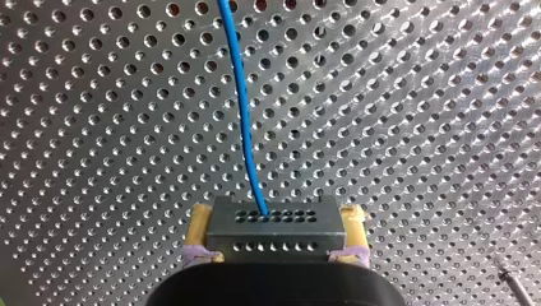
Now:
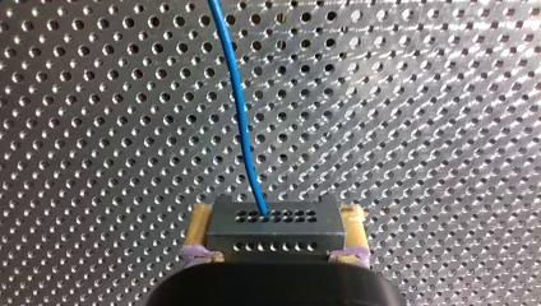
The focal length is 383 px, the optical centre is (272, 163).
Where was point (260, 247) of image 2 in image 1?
moved
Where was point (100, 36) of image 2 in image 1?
out of view
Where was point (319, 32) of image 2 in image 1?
out of view
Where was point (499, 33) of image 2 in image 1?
out of view
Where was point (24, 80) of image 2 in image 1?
out of view
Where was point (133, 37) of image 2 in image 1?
out of view
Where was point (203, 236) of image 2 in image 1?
on the gripper
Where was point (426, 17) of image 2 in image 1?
out of view
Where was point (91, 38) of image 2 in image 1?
out of view
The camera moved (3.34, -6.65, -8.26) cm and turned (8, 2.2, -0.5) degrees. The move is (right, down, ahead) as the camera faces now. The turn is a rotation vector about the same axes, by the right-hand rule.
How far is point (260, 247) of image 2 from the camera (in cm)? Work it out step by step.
Same point in image 1: it moved, so can't triangulate
Depth ≈ 11.7 cm
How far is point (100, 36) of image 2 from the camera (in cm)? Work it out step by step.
Same point in image 1: out of view, so can't triangulate
Depth ≈ 30.8 cm
